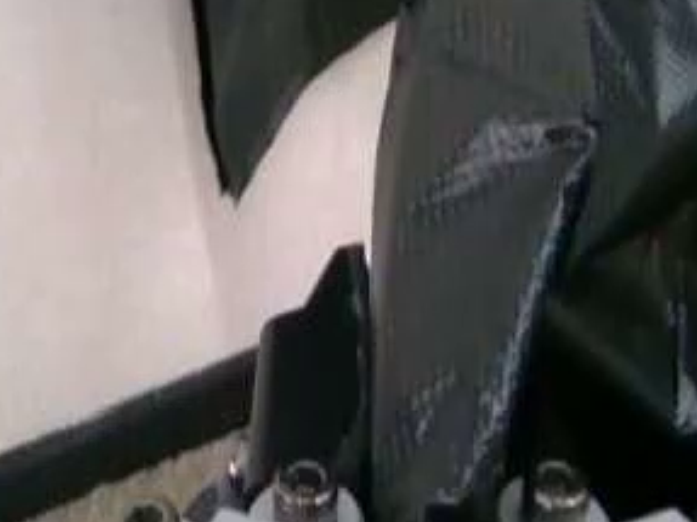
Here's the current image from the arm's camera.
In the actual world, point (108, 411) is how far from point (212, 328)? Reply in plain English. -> Roughly 0.078 metres in a straight line.
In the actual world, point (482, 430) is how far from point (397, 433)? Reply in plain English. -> Roughly 0.010 metres in a straight line.
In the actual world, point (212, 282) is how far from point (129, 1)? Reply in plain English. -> Roughly 0.151 metres in a straight line.
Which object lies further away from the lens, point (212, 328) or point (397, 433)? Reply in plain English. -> point (212, 328)
